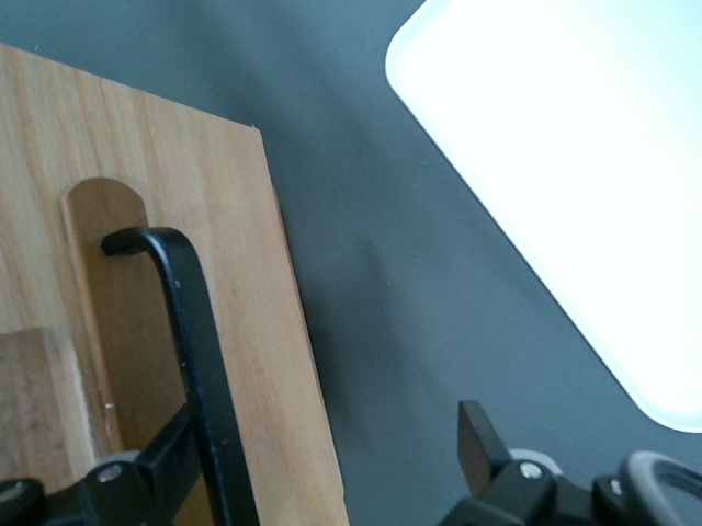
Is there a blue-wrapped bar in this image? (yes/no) No.
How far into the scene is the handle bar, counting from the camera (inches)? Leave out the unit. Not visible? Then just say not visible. 5.1
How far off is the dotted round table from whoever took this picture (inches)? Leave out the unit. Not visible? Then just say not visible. not visible
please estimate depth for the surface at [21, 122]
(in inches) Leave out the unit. 6.1
